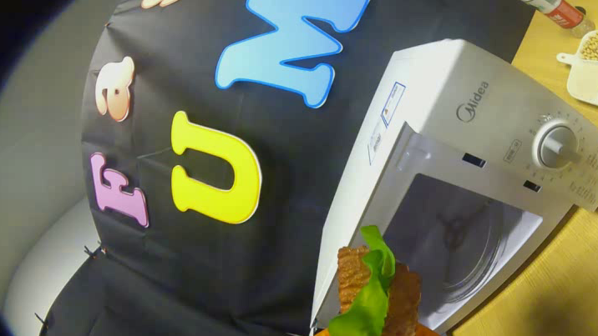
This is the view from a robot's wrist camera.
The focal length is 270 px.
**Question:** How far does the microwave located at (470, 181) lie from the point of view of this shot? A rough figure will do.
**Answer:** 19 cm

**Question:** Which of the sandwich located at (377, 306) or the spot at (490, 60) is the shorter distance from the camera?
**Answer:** The sandwich located at (377, 306)

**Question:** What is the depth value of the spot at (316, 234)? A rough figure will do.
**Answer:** 68 cm

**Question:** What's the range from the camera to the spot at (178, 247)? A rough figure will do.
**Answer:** 80 cm

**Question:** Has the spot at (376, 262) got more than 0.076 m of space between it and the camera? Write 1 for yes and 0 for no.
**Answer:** 1

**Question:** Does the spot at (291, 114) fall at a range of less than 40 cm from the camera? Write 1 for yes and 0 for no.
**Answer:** 0

